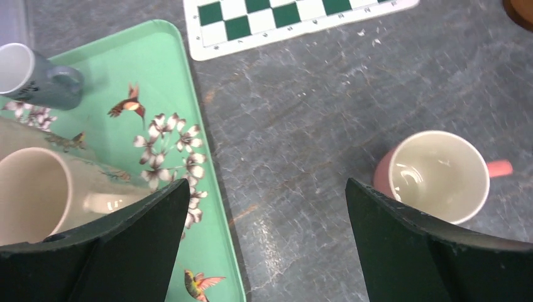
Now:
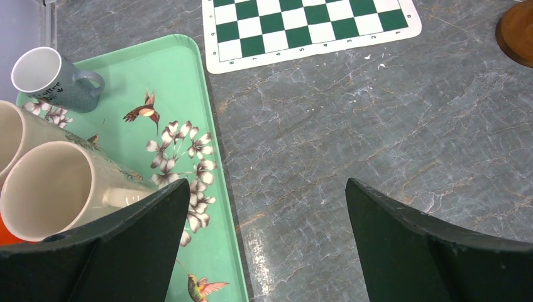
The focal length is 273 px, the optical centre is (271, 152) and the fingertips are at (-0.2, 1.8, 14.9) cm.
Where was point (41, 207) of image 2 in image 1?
[24, 214]
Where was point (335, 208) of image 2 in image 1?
[330, 197]
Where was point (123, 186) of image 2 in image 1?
[107, 189]
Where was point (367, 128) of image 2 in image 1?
[362, 111]
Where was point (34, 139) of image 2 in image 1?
[9, 145]
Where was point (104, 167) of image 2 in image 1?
[83, 171]
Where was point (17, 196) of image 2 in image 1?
out of view
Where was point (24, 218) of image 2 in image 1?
[7, 224]
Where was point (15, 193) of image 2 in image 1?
out of view
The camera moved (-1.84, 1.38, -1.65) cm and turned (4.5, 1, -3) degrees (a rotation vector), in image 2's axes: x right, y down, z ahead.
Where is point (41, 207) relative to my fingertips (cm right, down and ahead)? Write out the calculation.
Same point in image 1: (24, 214)
Lens distortion: small
Without the rotation = (24, 214) rotated by (-4.5, -1, 3) degrees = (7, 224)
Shift in x = 7 - 41 = -34 px
Pixels from centre = 7 - 271 = -264 px
Depth = (focal length * move right - pixels from centre * move ahead) / shift = (273 * (-1.84) - (-264) * (-1.65)) / (-34) = (-502.32 - 435.6) / (-34) = -937.92 / (-34) = 27.6 cm
Right of the camera ≈ -23.5 cm
Down from the camera ≈ 5.6 cm
From the fingertips = (right, down, depth) - fingertips = (-23.5, 5.6, 27.6) - (-0.2, 1.8, 14.9) = (-23.3, 3.8, 12.7) cm
Between the fingers? no
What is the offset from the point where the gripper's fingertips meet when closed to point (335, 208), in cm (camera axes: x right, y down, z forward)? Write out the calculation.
Same point in image 1: (330, 197)
Lens distortion: small
Without the rotation = (330, 197) rotated by (-4.5, -1, 3) degrees = (323, 222)
Shift in y = 222 - 208 = 14 px
Pixels from centre = 222 - 152 = 70 px
Depth = (focal length * move down - pixels from centre * move ahead) / shift = (273 * 1.38 - 70 * (-1.65)) / 14 = (376.74 - (-115.5)) / 14 = 492.24 / 14 = 35.2 cm
Right of the camera = (x - centre x) * depth / focal length = (335 - 271) * 35.2 / 273 = 8.3 cm
Down from the camera = (y - centre y) * depth / focal length = (208 - 152) * 35.2 / 273 = 7.2 cm
From the fingertips = (right, down, depth) - fingertips = (8.3, 7.2, 35.2) - (-0.2, 1.8, 14.9) = (8.5, 5.4, 20.3) cm
Between the fingers? no
